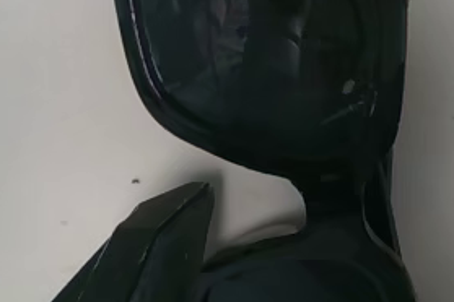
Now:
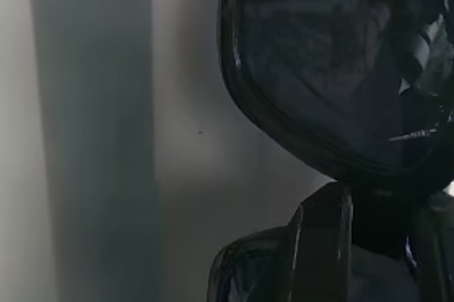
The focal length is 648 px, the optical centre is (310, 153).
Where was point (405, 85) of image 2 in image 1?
moved
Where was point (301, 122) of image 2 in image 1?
moved
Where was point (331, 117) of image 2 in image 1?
moved
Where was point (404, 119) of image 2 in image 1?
moved
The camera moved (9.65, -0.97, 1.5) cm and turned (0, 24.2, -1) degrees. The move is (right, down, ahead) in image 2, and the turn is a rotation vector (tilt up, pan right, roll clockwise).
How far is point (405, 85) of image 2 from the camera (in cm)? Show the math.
In image 1: it moved, so can't triangulate
Depth by eye ~ 11.9 cm
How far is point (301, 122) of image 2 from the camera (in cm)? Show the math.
In image 1: it moved, so can't triangulate
Depth by eye ~ 12.9 cm
